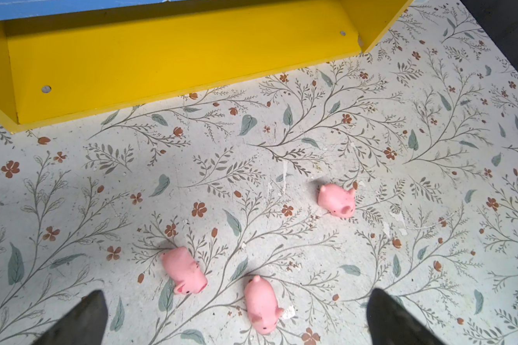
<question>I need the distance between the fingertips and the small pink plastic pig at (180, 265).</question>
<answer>Approximately 16.5 centimeters.</answer>
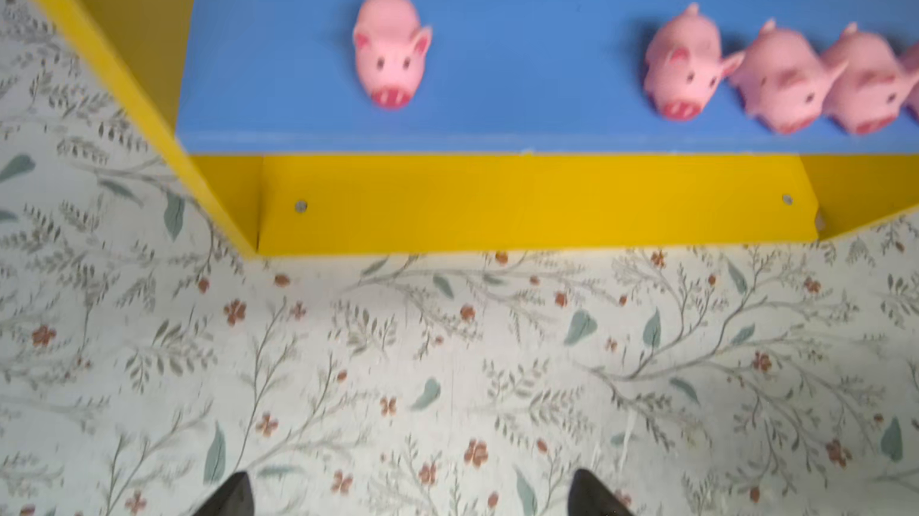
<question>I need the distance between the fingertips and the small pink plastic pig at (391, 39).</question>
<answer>Approximately 16.1 centimeters.</answer>
